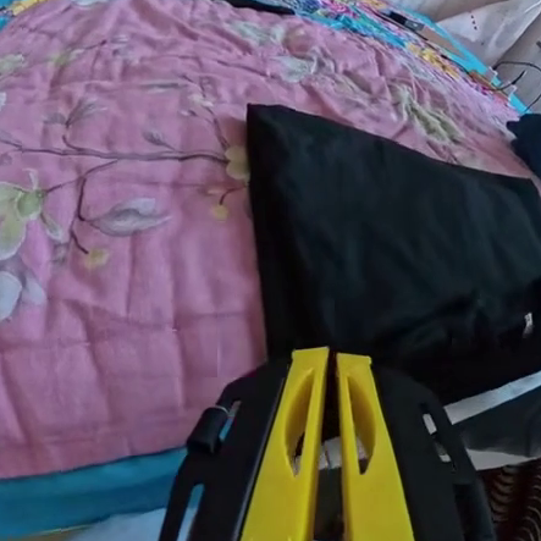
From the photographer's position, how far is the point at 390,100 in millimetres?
664

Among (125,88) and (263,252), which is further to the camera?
(125,88)

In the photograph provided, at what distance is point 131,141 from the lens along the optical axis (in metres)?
0.347

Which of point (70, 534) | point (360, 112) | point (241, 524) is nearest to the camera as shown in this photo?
point (241, 524)

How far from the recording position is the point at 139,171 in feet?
1.076

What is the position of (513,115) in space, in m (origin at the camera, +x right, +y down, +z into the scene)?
(0.955, -0.714, 1.152)

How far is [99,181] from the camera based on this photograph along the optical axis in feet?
1.009

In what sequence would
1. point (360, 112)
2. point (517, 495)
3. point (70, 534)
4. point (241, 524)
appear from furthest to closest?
point (360, 112)
point (517, 495)
point (70, 534)
point (241, 524)

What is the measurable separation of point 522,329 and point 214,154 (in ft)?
1.441

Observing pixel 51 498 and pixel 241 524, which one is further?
pixel 51 498

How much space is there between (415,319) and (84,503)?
342 mm

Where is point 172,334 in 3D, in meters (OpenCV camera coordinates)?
(-0.074, 0.044, 0.251)

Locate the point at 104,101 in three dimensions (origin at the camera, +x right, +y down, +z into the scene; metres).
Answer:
(-0.206, -0.211, 0.385)

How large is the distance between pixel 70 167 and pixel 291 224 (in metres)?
0.220

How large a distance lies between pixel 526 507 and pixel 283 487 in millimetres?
475

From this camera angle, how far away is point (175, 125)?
37.8cm

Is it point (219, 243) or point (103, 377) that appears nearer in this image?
point (103, 377)

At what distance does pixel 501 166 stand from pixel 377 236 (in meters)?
0.558

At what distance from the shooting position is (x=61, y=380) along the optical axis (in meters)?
0.214

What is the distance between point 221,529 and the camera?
57mm

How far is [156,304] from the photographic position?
0.259 m

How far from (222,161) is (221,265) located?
0.445 feet

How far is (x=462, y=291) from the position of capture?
14.38 inches
